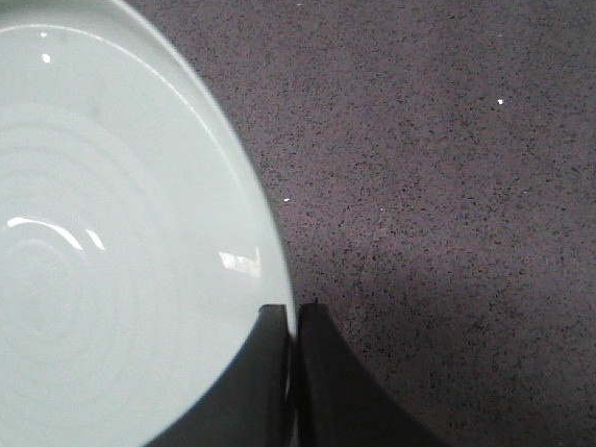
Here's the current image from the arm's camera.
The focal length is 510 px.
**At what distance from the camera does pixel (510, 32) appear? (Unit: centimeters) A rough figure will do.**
43 centimeters

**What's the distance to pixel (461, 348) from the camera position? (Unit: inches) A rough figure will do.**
12 inches

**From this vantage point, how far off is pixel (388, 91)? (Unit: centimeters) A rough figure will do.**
44 centimeters

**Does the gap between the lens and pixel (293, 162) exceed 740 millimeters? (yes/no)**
No

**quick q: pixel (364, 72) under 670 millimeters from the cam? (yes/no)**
Yes

